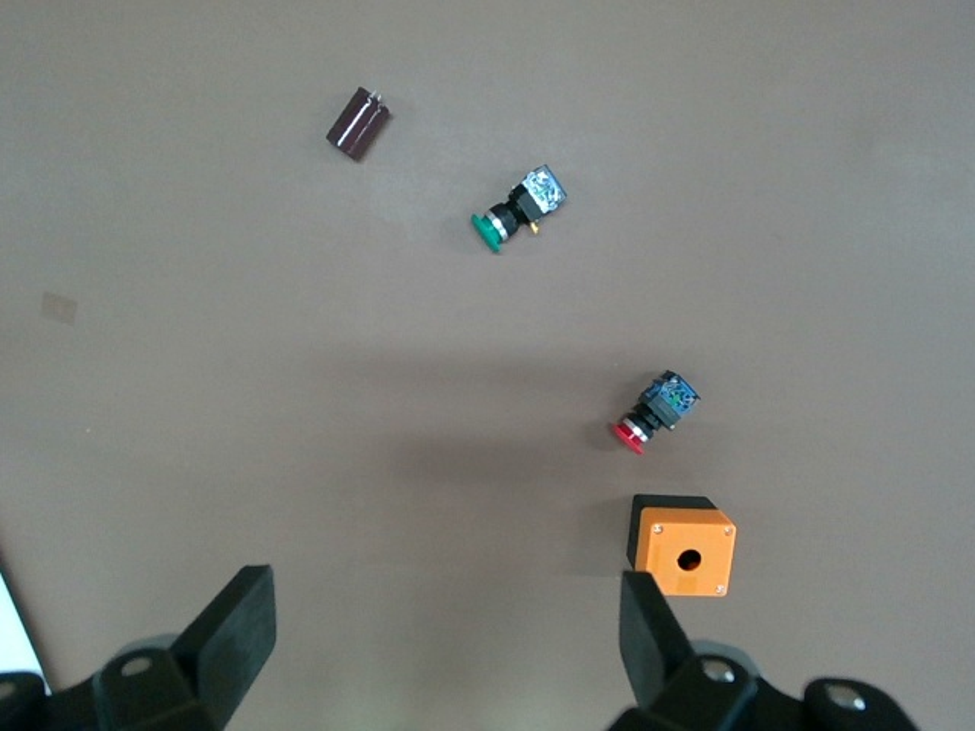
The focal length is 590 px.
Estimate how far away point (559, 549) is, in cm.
58.7
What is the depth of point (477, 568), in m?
0.589
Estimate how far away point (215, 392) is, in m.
0.547
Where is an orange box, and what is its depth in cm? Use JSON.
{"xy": [681, 539], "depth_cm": 52.1}
